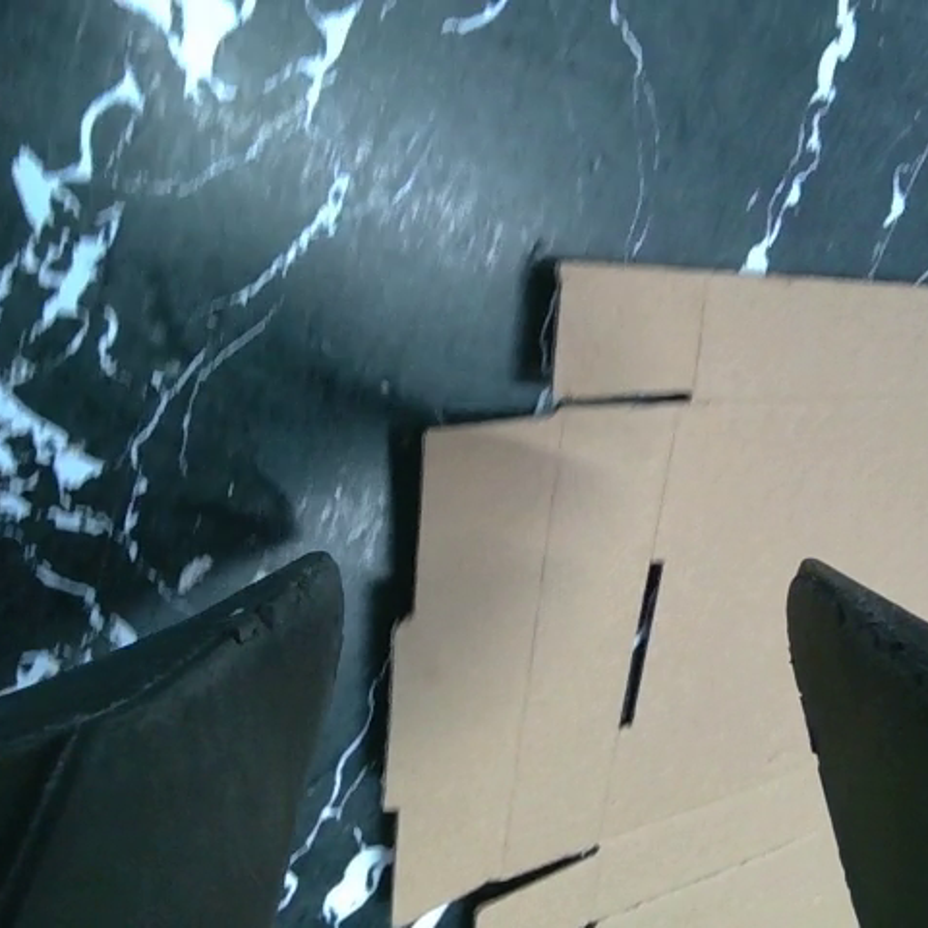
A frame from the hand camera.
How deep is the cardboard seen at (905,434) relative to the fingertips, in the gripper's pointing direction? around 7.9 cm
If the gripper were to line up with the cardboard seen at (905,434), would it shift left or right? right
